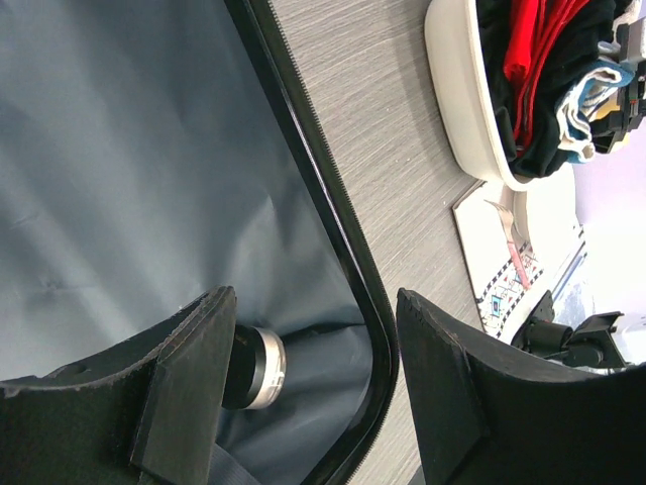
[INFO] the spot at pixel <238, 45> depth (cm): 21.6
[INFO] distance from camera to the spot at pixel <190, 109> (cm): 25.7
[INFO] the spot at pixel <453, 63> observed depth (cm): 43.7
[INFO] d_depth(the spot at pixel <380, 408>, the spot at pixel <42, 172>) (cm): 6.5
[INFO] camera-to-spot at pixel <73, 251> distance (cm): 24.0
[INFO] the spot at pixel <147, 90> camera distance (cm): 25.4
